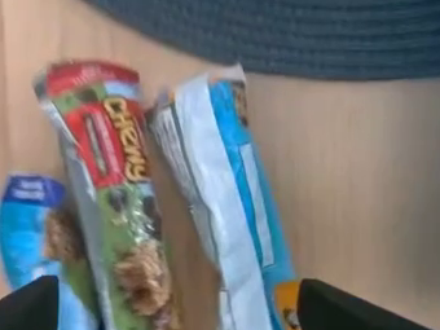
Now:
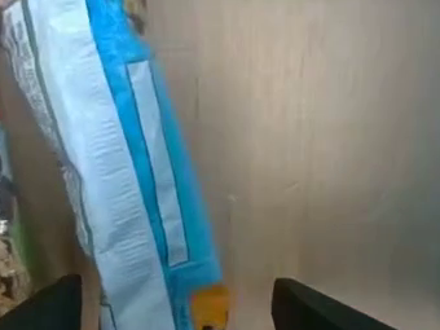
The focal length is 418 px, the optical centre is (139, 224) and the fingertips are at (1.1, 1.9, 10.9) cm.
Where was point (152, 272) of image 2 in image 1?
[253, 270]
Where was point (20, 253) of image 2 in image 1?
[165, 259]
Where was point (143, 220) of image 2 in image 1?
[248, 237]
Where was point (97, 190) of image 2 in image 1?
[221, 220]
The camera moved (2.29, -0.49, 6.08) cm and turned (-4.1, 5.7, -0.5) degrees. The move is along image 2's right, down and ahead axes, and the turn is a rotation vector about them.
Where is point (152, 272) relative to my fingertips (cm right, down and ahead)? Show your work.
Same point in image 1: (253, 270)
Lens distortion: small
Without the rotation = (253, 270) rotated by (4.1, -5.7, 0.5) degrees = (209, 240)
Shift in x = 209 − 152 = 57 px
Pixels from centre = 209 − 139 = 70 px
Depth = (focal length × move right − pixels from centre × move ahead) ÷ shift = (418 × 2.29 − 70 × 6.08) ÷ 57 = (957.22 − 425.6) ÷ 57 = 531.62 ÷ 57 = 9.3 cm
Right of the camera = (x − centre x) × depth ÷ focal length = (152 − 139) × 9.3 ÷ 418 = 0.3 cm
Down from the camera = (y − centre y) × depth ÷ focal length = (272 − 224) × 9.3 ÷ 418 = 1.1 cm
Offset = (right, down, depth) − fingertips = (0.3, 1.1, 9.3) − (1.1, 1.9, 10.9) = (-0.8, -0.8, -1.6) cm
Between the fingers? maybe
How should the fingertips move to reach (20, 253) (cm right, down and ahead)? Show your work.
Same point in image 1: (165, 259)
Lens distortion: small
Without the rotation = (165, 259) rotated by (4.1, -5.7, 0.5) degrees = (123, 229)
Shift in x = 123 − 20 = 103 px
Pixels from centre = 123 − 139 = -16 px
Depth = (focal length × move right − pixels from centre × move ahead) ÷ shift = (418 × 2.29 − (-16) × 6.08) ÷ 103 = (957.22 − (-97.28)) ÷ 103 = 1054.5 ÷ 103 = 10.2 cm
Right of the camera = (x − centre x) × depth ÷ focal length = (20 − 139) × 10.2 ÷ 418 = -2.9 cm
Down from the camera = (y − centre y) × depth ÷ focal length = (253 − 224) × 10.2 ÷ 418 = 0.7 cm
Offset = (right, down, depth) − fingertips = (-2.9, 0.7, 10.2) − (1.1, 1.9, 10.9) = (-4.0, -1.2, -0.7) cm
Between the fingers? maybe
